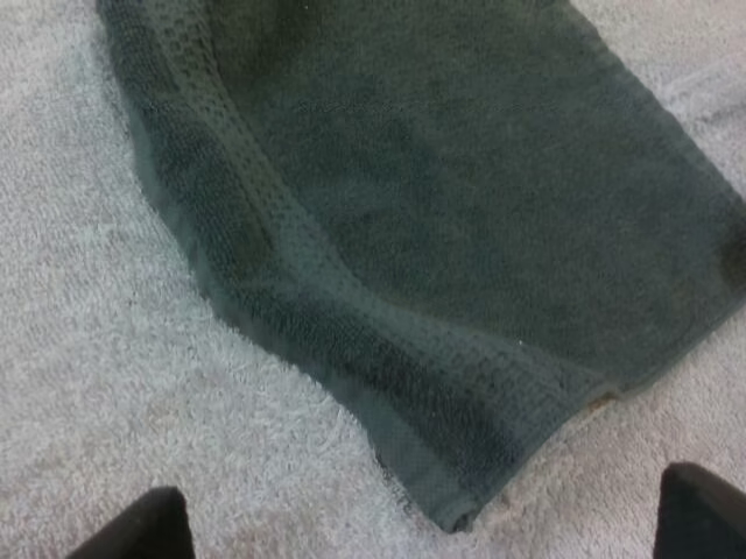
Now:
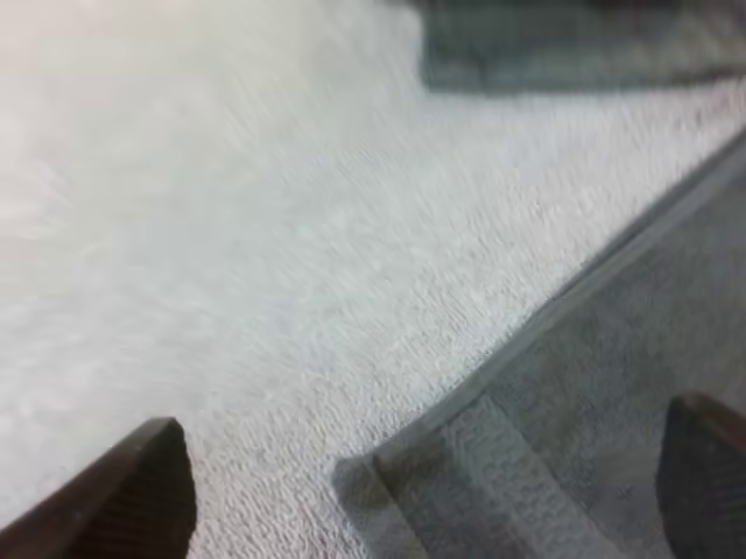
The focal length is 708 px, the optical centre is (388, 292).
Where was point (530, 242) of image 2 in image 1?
out of view
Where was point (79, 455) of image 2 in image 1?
out of view
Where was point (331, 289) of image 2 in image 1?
out of view
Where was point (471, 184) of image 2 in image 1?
out of view
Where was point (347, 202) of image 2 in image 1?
out of view
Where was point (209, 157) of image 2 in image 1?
out of view
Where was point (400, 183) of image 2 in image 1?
out of view
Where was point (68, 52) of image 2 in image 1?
out of view
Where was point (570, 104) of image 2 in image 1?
out of view
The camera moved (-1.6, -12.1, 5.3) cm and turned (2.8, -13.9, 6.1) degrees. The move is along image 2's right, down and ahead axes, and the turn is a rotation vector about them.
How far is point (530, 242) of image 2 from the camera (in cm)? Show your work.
Same point in image 1: out of view, so can't triangulate
Estimated depth ≈ 30.5 cm
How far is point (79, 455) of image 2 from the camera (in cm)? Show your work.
Same point in image 1: out of view, so can't triangulate
Estimated depth ≈ 27.5 cm
